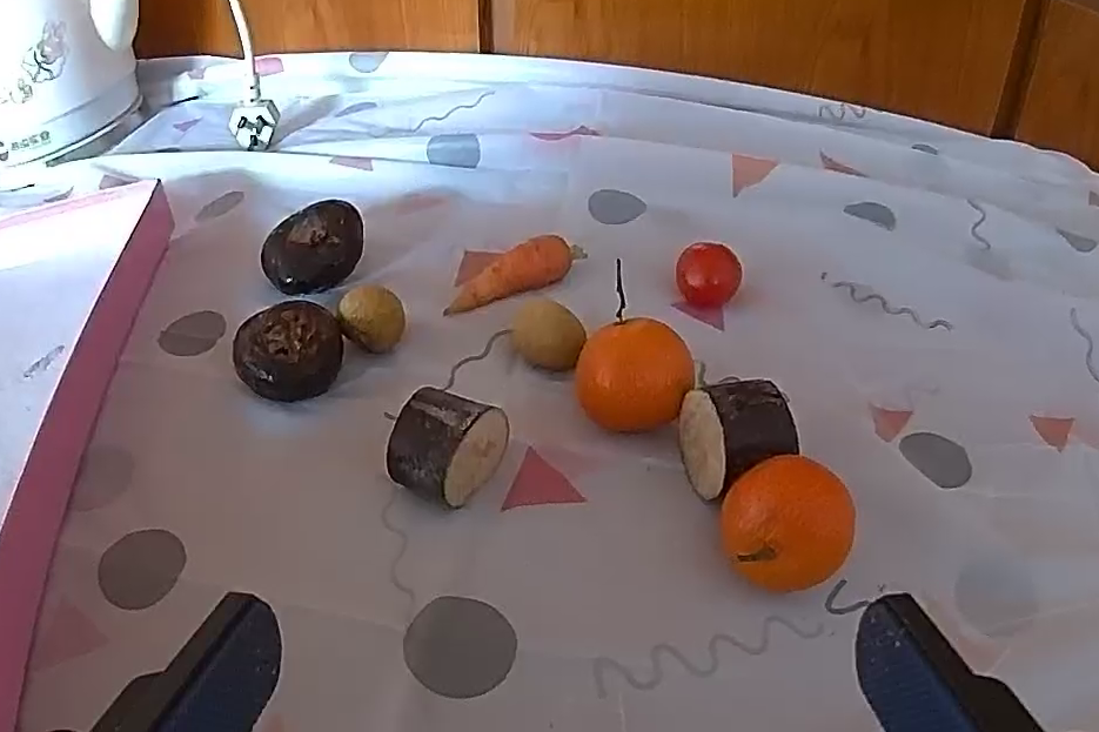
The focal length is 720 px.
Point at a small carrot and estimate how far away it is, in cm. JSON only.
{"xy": [545, 259], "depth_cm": 30.9}
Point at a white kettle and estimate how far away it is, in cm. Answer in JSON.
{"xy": [49, 73], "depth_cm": 38.6}
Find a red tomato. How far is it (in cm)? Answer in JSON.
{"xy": [709, 274], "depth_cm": 30.2}
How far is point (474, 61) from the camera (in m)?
0.477
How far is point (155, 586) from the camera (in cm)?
18.6
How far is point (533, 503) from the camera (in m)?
0.225
